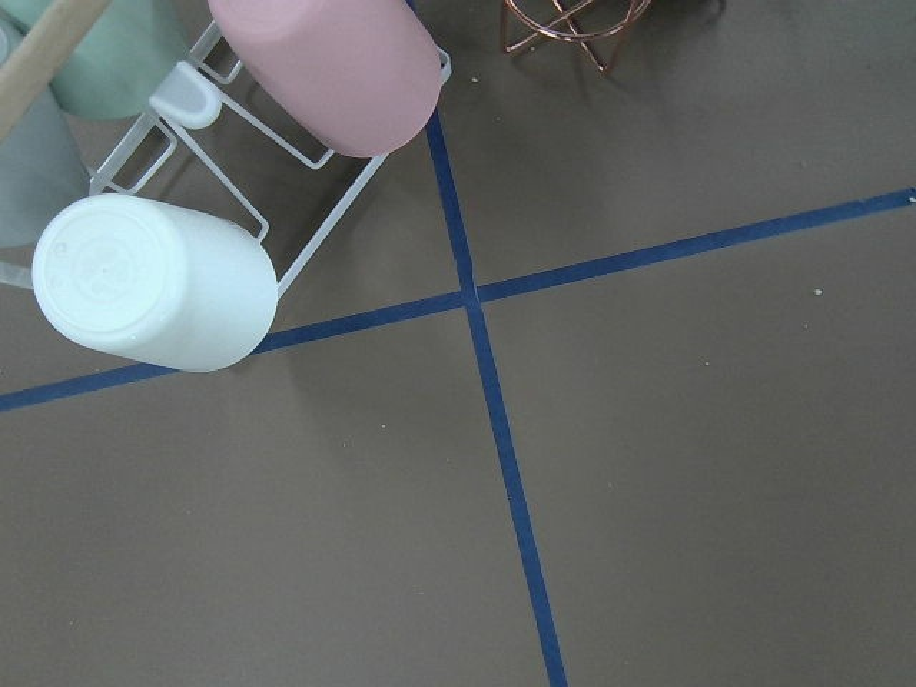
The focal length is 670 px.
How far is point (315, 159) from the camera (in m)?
0.399
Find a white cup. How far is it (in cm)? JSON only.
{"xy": [145, 279], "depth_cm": 23.7}
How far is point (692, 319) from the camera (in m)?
0.388
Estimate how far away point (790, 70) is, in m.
0.391
